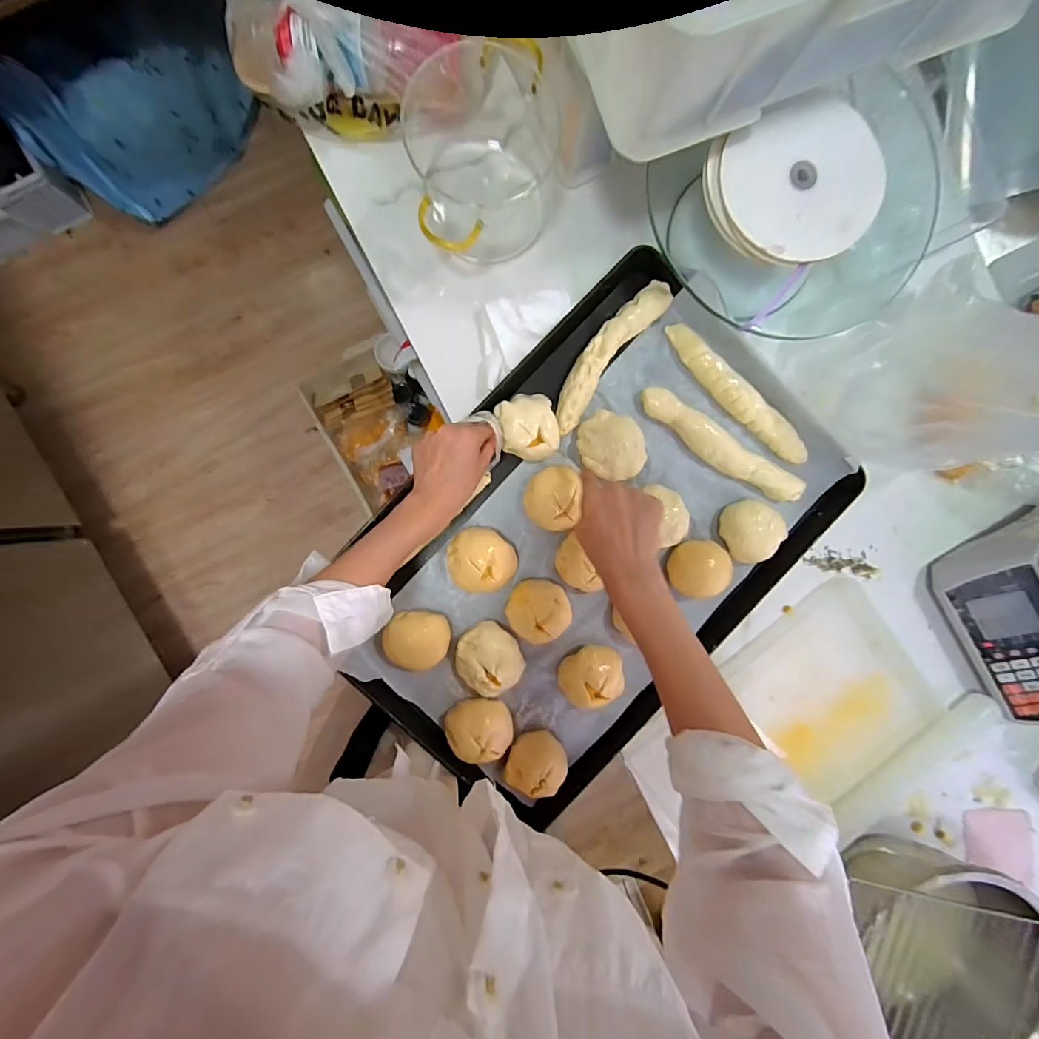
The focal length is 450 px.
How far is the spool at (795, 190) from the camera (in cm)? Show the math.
Opposite edges: (703, 179), (886, 179)
Actual size: about 17.4 cm
Size in the image = 886 - 703 = 183 px
Depth = focal length * actual size / size in the image = 450 * 17.4 / 183 = 42.8 cm
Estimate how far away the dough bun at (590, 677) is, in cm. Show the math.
Opposite edges: (556, 677), (624, 677)
Actual size: about 8.0 cm
Size in the image = 624 - 556 = 68 px
Depth = focal length * actual size / size in the image = 450 * 8.0 / 68 = 52.9 cm
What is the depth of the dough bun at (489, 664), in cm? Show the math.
Opposite edges: (489, 620), (489, 698)
Actual size: about 9.1 cm
Size in the image = 698 - 620 = 78 px
Depth = focal length * actual size / size in the image = 450 * 9.1 / 78 = 52.5 cm
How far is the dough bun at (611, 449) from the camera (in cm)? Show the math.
Opposite edges: (611, 412), (611, 481)
Actual size: about 8.1 cm
Size in the image = 481 - 412 = 69 px
Depth = focal length * actual size / size in the image = 450 * 8.1 / 69 = 52.8 cm
